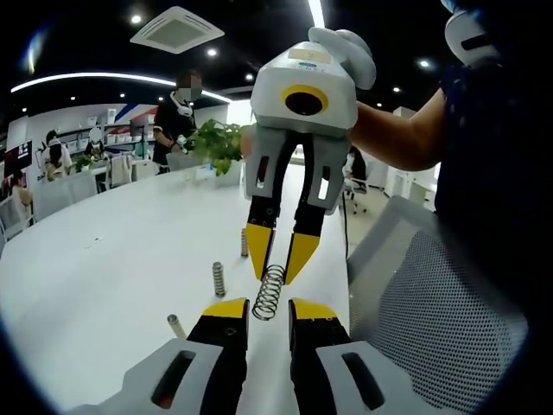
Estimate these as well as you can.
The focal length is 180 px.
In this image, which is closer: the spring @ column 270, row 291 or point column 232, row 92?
the spring @ column 270, row 291

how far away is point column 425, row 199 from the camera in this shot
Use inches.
approx. 111.8 inches

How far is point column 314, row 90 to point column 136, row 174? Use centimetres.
approx. 310.0 centimetres

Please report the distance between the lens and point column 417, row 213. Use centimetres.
approx. 22.8 centimetres

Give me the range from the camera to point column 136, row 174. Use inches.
approx. 88.0 inches

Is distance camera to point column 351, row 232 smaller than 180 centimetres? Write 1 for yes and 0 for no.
0

